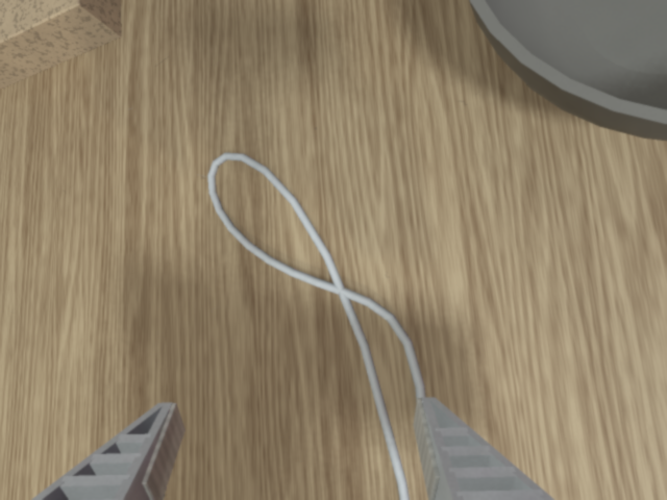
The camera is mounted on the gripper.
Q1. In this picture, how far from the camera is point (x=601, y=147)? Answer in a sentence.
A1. Point (x=601, y=147) appears at a camera distance of 137 mm.

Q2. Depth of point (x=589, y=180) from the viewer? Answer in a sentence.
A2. The estimated depth of point (x=589, y=180) from the camera is 137 mm.

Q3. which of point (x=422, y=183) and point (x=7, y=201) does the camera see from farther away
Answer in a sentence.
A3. When point (x=422, y=183) and point (x=7, y=201) are compared by camera distance, the farther is point (x=7, y=201).

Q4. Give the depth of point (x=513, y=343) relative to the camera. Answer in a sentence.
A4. Point (x=513, y=343) is at a depth of 138 mm.

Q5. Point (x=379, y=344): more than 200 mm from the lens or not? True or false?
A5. False.

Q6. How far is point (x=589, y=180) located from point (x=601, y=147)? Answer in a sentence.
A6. The 3D distance between point (x=589, y=180) and point (x=601, y=147) comes to 12 mm.

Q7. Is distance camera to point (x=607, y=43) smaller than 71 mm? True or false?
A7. False.

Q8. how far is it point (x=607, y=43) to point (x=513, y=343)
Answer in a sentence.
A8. Point (x=513, y=343) lies at a distance from point (x=607, y=43) of about 108 mm.

